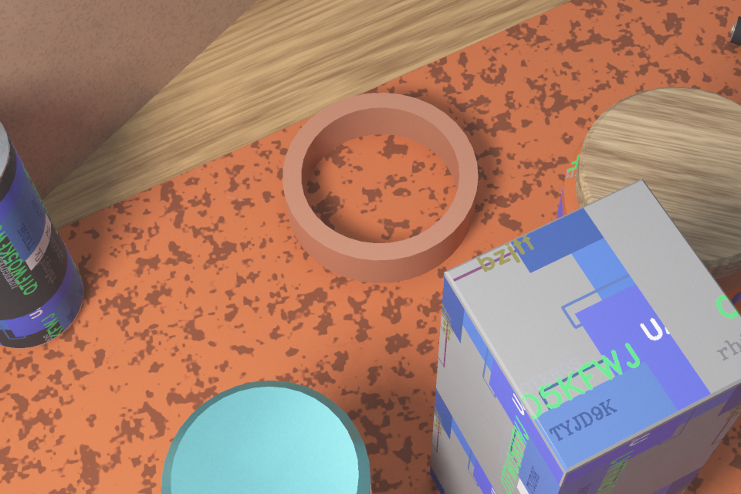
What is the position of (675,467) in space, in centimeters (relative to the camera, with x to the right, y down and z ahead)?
(10.1, 7.3, 40.5)

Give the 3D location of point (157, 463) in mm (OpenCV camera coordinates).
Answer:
(-95, 97, 543)

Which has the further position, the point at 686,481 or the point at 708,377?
the point at 686,481

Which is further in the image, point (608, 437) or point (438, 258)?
point (438, 258)

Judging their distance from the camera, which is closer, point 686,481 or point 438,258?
point 686,481

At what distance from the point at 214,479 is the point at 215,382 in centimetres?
13.7

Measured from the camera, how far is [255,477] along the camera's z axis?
426 millimetres

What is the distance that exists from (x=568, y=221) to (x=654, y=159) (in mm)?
108

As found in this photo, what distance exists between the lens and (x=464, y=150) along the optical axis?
0.588 meters

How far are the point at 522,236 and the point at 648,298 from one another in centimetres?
4.1

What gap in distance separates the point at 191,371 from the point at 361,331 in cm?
8.1

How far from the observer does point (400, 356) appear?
0.565m

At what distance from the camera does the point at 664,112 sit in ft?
1.545

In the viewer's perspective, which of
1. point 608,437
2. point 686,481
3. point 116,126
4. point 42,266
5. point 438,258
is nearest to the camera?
point 608,437

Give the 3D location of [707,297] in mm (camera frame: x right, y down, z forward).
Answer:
(98, 15, 355)

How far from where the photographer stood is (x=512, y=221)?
59.7 cm

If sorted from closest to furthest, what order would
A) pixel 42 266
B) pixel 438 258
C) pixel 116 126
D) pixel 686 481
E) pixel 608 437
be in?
1. pixel 608 437
2. pixel 686 481
3. pixel 42 266
4. pixel 438 258
5. pixel 116 126

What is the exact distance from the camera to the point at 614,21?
65.3 centimetres

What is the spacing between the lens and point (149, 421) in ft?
1.814

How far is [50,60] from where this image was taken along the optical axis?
1.800 feet

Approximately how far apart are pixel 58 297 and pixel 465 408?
0.723ft

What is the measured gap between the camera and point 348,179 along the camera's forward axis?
610 millimetres

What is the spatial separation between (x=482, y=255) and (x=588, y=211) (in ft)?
0.118
